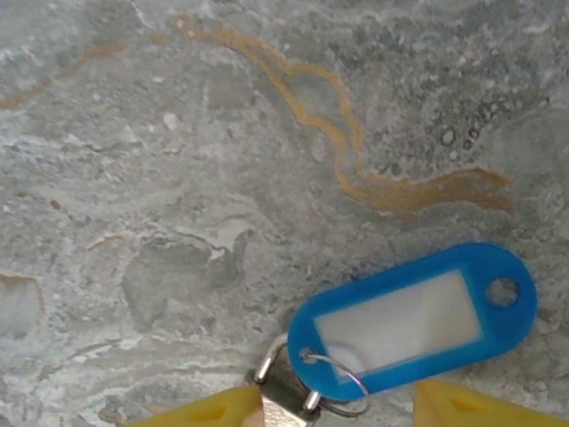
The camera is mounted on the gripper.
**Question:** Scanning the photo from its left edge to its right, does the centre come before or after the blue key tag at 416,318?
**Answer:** before

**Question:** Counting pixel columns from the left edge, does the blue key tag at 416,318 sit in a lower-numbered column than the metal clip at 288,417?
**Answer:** no

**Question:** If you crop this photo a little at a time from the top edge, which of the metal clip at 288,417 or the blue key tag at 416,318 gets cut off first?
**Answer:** the blue key tag

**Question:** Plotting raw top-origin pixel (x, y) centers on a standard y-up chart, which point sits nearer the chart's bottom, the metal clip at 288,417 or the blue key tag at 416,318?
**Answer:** the blue key tag

